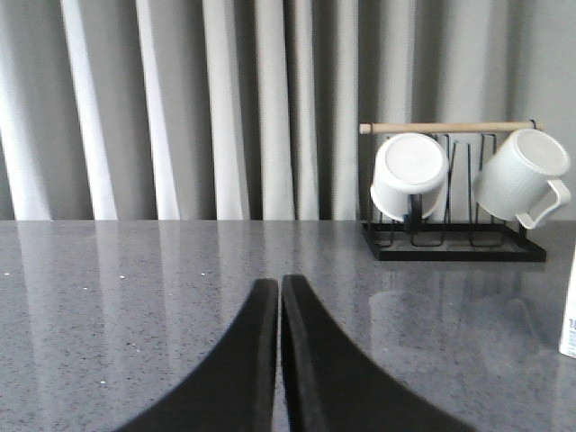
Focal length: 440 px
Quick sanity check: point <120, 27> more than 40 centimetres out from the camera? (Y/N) Y
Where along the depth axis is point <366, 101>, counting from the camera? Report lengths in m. 0.772 metres
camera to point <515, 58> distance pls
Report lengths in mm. 760 millimetres
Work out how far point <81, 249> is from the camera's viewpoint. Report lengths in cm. 65.3 centimetres
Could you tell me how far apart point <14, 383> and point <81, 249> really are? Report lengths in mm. 319 millimetres
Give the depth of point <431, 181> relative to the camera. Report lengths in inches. 21.4 inches
